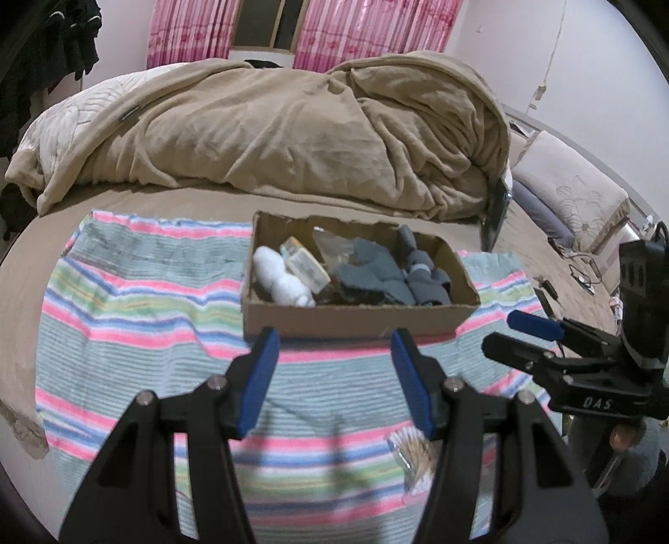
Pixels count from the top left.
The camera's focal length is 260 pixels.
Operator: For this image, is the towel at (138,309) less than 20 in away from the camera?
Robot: Yes
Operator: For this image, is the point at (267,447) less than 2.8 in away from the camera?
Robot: No
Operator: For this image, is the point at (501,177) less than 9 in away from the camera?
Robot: No
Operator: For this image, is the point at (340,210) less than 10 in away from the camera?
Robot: No
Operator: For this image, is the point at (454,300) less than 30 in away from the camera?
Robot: Yes
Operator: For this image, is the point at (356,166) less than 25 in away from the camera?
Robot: Yes
